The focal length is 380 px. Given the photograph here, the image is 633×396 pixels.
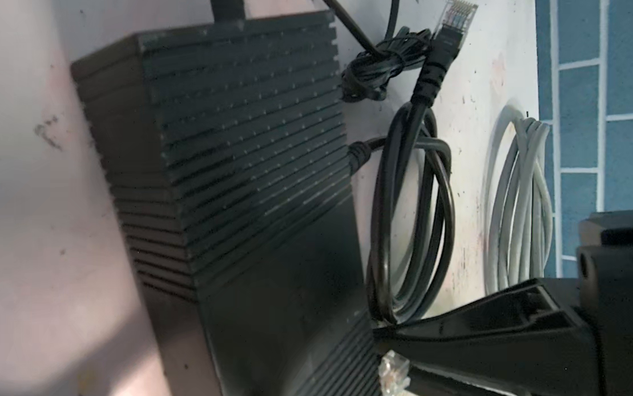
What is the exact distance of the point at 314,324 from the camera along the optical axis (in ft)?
0.365

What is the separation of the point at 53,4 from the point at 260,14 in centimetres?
6.7

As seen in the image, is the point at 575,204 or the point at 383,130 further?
the point at 575,204

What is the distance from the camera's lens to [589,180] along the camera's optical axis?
0.584m

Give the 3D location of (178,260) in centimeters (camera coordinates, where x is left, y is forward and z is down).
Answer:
(2.9, 7.7, 1.3)

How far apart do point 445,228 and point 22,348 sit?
21.6 cm

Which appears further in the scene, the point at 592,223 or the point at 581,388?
the point at 592,223

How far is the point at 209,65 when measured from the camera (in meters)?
0.078

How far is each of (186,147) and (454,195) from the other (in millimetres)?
247

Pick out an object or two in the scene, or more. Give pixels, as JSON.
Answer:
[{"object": "black cable", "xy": [411, 212]}]

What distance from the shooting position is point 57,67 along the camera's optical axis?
7.4 centimetres

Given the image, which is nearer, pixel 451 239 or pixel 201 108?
pixel 201 108

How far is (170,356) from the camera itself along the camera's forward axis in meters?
0.093

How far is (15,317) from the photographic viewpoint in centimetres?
6.8

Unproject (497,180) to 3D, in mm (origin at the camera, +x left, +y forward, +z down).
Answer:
(-147, 380, -13)

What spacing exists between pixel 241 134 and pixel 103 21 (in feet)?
0.139

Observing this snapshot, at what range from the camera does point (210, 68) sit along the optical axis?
0.078 m

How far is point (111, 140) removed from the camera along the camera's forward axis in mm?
76
